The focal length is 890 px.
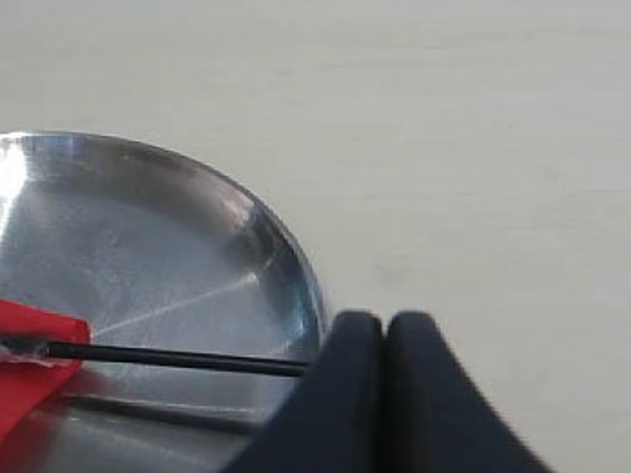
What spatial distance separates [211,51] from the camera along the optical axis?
0.511 m

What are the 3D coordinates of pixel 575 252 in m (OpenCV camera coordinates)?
(0.113, 0.007, 0.387)

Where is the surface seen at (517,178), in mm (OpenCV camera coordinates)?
(97, -28, 425)

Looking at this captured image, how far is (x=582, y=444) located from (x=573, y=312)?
0.206ft

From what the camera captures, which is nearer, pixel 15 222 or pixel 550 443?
pixel 550 443

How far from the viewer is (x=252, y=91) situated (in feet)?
1.579

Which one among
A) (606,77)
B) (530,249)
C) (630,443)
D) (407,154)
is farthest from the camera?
(606,77)

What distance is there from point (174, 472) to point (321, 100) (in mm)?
229

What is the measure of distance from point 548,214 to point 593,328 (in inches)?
2.75

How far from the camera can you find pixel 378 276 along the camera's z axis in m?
0.376

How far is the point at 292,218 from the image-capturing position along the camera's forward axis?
15.92 inches

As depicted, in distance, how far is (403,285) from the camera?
1.222 ft

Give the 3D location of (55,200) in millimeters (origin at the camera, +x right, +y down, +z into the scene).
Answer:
(-115, -17, 405)

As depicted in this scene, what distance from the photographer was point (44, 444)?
0.318 meters

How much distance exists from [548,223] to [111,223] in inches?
7.62

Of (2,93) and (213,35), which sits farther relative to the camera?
(213,35)

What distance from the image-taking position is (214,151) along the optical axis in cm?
44.0

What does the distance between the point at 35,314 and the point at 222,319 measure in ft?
0.225

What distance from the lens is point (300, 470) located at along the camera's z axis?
0.079 m

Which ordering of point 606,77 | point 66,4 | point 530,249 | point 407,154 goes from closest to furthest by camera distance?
point 530,249 < point 407,154 < point 606,77 < point 66,4

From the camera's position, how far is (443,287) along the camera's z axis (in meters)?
0.372

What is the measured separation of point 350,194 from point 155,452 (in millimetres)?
153

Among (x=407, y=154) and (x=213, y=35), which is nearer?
(x=407, y=154)
